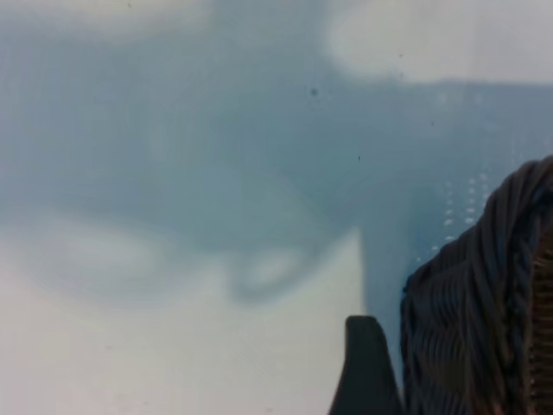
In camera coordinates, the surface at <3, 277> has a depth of 160 millimetres.
